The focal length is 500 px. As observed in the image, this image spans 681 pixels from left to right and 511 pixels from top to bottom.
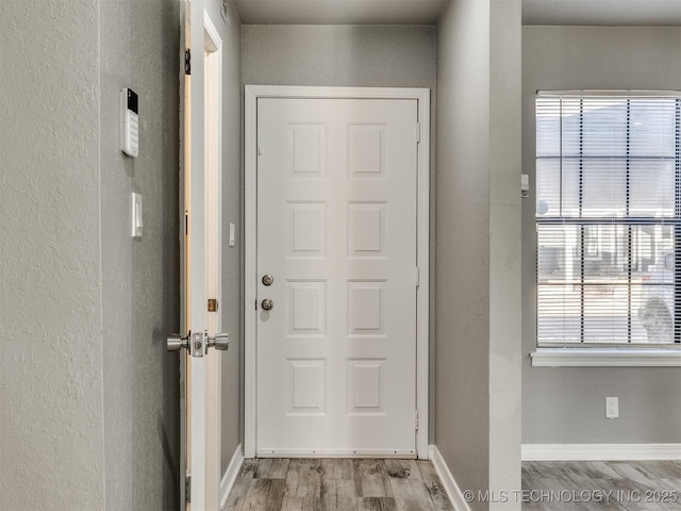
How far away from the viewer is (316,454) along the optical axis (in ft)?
9.63

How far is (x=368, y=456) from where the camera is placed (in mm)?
2939

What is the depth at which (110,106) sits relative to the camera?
1.10 m

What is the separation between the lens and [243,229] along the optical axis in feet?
9.56

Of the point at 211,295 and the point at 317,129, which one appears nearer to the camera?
the point at 211,295

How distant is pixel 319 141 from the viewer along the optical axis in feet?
9.65

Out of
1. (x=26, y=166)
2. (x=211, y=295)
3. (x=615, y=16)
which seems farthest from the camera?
(x=615, y=16)

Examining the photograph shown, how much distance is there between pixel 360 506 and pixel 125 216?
1864 mm

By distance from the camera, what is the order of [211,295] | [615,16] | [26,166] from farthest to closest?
[615,16]
[211,295]
[26,166]

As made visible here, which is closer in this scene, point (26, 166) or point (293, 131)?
point (26, 166)

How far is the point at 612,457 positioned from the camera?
296 centimetres

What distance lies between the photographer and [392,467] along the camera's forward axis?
283 centimetres

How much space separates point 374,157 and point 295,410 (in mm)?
1554

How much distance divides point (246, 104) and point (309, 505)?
217cm

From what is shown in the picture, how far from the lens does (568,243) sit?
299cm

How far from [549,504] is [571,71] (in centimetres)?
239

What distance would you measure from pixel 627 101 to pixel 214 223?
250 cm

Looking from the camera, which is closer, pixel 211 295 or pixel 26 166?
pixel 26 166

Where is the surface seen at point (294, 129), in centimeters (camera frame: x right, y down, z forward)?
(-27, -74, 294)

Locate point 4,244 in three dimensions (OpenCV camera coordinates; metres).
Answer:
(-0.71, -0.02, 1.06)

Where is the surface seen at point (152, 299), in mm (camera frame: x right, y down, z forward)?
(-515, 121, 1381)

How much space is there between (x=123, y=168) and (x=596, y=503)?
2597 mm

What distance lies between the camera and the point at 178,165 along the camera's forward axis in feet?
5.33
